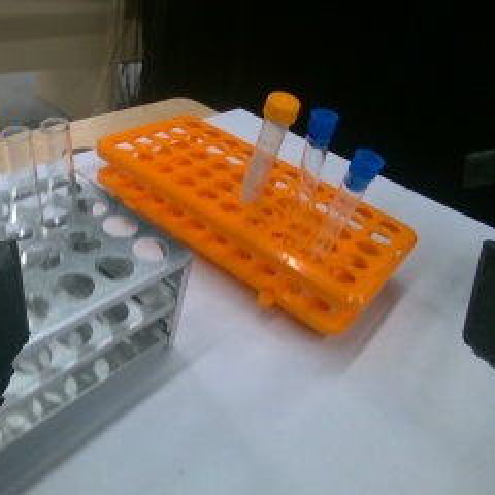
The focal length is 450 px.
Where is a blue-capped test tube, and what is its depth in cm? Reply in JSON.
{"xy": [366, 163], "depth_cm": 23.7}
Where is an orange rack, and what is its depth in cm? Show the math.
Position in the image: (174, 170)
Opposite edges: (100, 145), (379, 288)
Span in the image = sqrt((379 - 100)^2 + (288 - 145)^2) = 314 px
Real span ≈ 23.6 cm
Depth = focal length * real span / span in the image = 450 * 23.6 / 314 = 33.8 cm
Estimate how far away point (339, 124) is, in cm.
118.9
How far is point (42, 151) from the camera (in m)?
0.234
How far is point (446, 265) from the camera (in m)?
0.403
